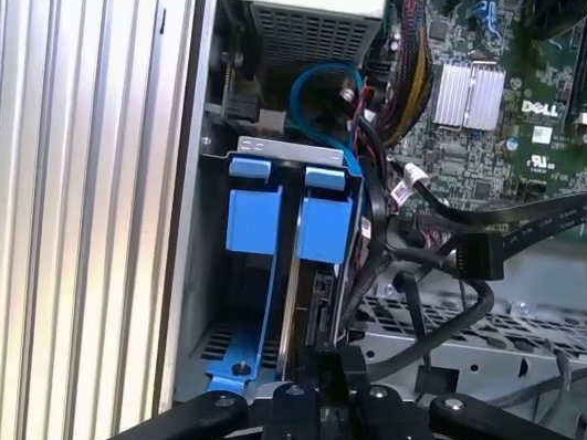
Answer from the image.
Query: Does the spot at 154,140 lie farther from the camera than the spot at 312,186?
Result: Yes.
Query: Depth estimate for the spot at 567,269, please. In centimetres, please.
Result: 33.5cm.
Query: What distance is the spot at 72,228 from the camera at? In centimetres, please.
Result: 33.9cm.
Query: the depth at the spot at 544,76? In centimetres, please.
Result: 30.9cm.
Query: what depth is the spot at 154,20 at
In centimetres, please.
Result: 32.9cm.
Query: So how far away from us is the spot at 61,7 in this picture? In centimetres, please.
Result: 32.7cm.
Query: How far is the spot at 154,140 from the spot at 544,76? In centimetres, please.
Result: 28.9cm.
